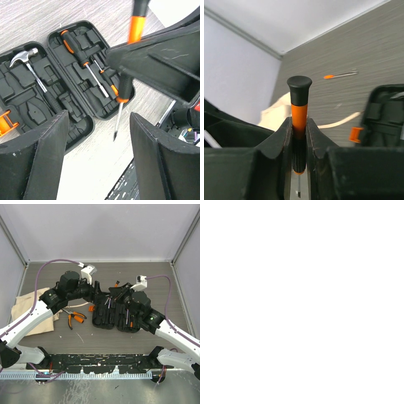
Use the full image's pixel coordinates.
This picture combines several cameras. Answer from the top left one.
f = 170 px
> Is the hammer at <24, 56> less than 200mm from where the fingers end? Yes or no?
No
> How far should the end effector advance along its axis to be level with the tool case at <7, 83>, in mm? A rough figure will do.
169
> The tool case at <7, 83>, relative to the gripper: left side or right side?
left
